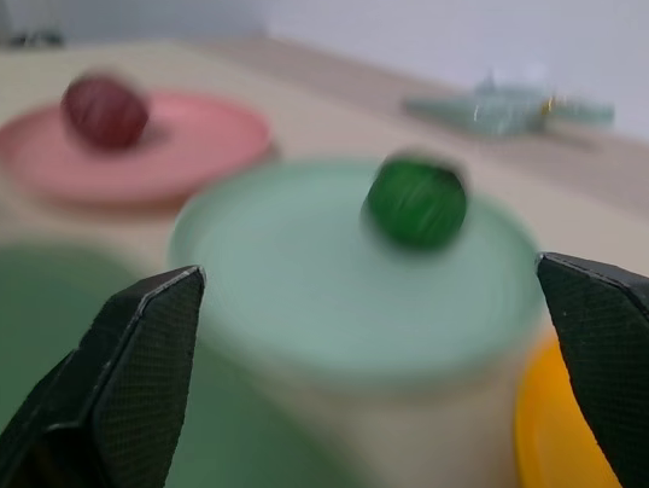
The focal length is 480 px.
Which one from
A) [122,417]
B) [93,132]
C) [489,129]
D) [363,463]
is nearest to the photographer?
[122,417]

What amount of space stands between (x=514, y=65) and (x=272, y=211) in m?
0.427

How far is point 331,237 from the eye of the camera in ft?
0.923

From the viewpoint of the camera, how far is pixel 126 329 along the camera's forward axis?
0.067 m

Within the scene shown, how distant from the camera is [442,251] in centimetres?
27.3

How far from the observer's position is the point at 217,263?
249mm

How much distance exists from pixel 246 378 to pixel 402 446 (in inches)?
2.56

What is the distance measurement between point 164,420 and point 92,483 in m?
0.017

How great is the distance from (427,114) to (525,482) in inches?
16.99

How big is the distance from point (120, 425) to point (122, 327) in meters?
0.013

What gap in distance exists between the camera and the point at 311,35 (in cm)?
80.5

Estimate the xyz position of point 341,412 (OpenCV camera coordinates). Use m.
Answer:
(0.007, 0.064, 0.184)

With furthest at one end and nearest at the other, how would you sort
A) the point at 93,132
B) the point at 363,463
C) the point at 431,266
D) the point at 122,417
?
the point at 93,132 → the point at 431,266 → the point at 363,463 → the point at 122,417

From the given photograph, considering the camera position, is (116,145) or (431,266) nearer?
(431,266)

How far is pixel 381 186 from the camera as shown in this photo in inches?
10.61

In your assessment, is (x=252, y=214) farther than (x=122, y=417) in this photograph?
Yes

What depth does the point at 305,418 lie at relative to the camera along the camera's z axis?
18.0 cm

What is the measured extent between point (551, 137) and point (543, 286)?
1.501ft

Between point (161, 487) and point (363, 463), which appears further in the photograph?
point (363, 463)

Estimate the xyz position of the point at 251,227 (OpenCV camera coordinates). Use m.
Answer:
(-0.042, -0.009, 0.282)

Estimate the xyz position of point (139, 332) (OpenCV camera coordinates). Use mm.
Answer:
(-26, 13, 68)

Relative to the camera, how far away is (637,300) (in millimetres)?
71

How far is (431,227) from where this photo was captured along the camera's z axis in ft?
0.855
